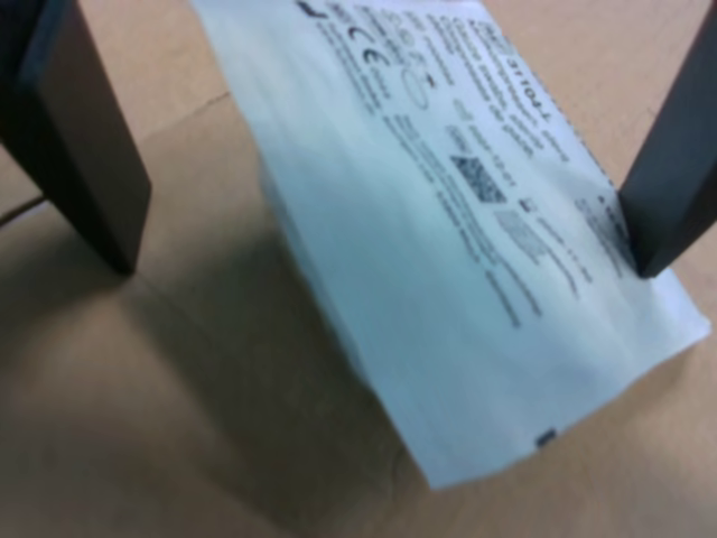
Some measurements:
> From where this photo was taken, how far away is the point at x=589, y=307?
The camera is 0.092 m from the point at x=589, y=307.
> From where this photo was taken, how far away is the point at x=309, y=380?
The camera is 0.106 m from the point at x=309, y=380.
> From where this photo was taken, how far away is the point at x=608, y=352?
The camera is 0.090 m from the point at x=608, y=352.
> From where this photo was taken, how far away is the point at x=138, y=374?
The camera is 0.101 m from the point at x=138, y=374.
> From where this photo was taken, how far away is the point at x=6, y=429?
The camera is 0.092 m from the point at x=6, y=429.
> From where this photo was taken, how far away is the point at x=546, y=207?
The camera is 0.100 m from the point at x=546, y=207.
